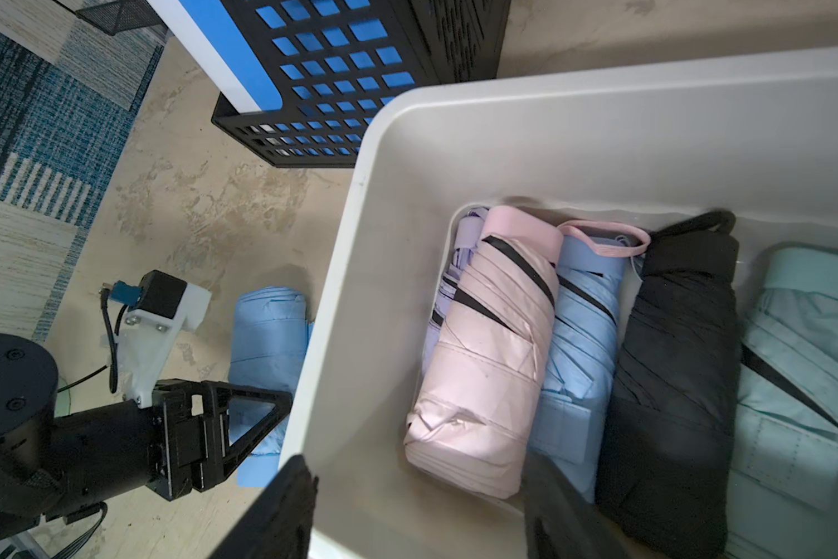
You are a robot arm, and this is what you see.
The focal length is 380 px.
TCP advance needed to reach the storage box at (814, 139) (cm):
11
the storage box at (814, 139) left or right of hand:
right
